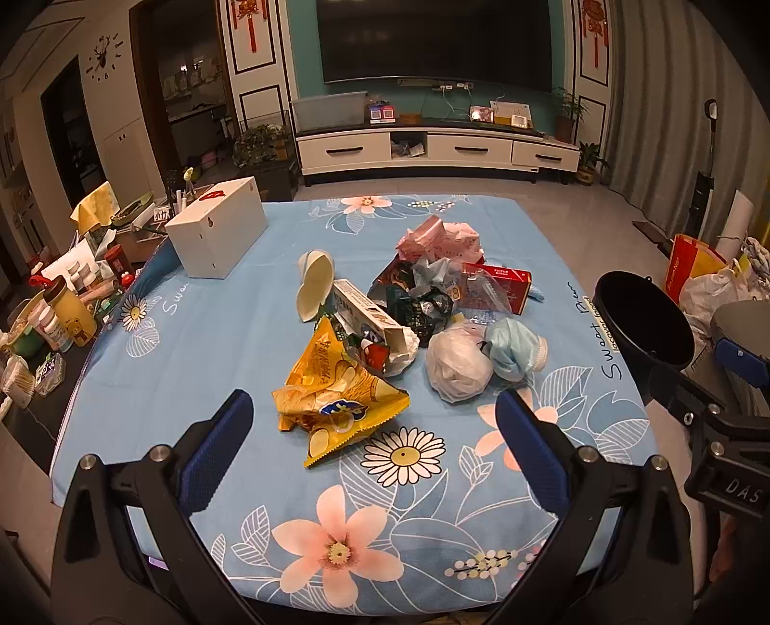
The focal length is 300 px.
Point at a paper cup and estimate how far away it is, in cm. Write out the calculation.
Pixel: (315, 284)
Edges: (299, 286), (332, 286)
Size in the image = 332 − 299 = 33 px
Physical size ≈ 3.9 cm
Distance = focal length × physical size / size in the image = 300 × 3.9 / 33 = 35.5 cm
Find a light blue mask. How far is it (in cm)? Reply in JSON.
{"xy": [515, 346], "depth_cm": 24.4}
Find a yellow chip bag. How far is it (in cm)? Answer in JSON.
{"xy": [332, 399], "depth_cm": 23.0}
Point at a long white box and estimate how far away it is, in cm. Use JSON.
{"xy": [366, 313], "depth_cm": 28.4}
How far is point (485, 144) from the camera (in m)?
1.633
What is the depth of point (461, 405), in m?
0.275
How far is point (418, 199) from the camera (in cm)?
61.3
